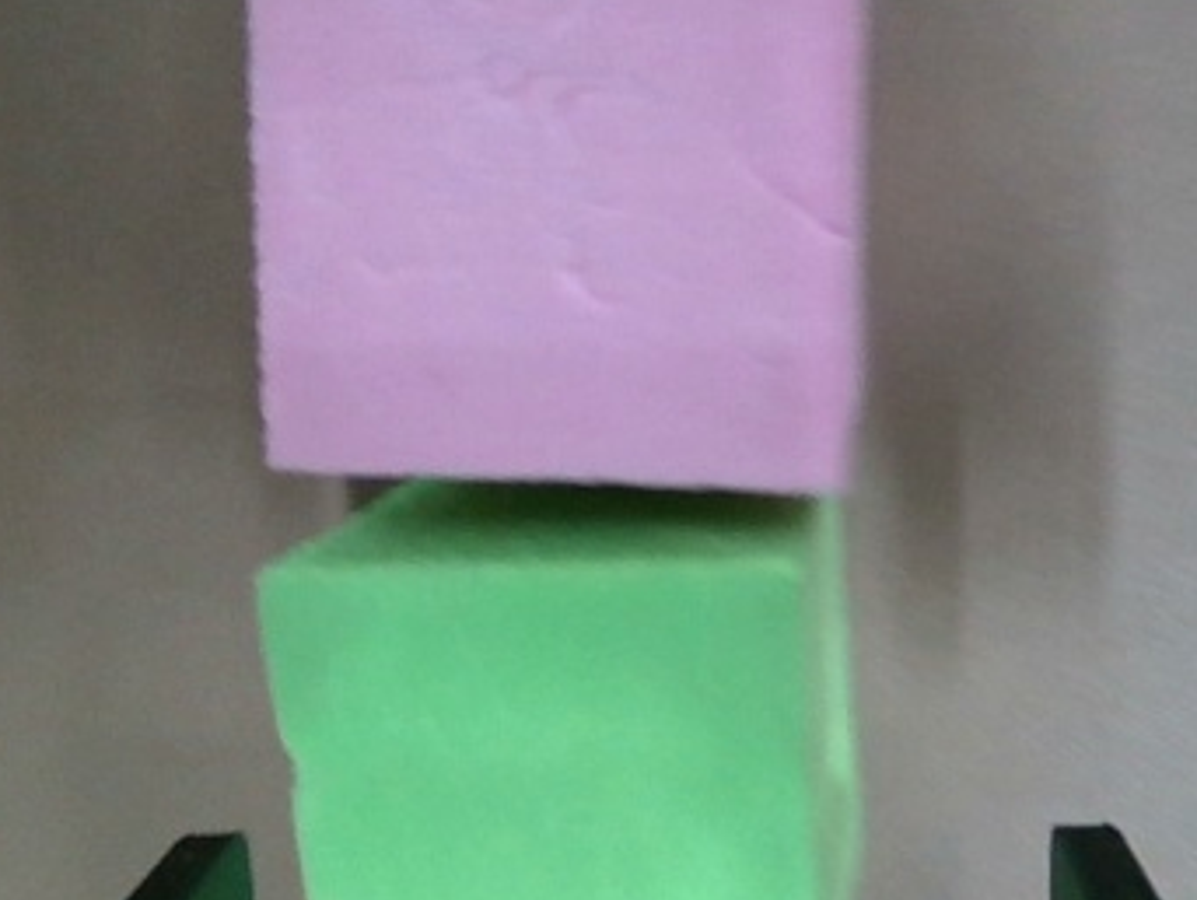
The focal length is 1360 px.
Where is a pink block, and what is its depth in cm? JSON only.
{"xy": [561, 138], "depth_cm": 13.6}
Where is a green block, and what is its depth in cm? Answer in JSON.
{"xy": [568, 698], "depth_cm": 13.7}
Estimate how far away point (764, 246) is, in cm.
13.5
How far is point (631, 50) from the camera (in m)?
0.134
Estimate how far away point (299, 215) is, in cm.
14.1
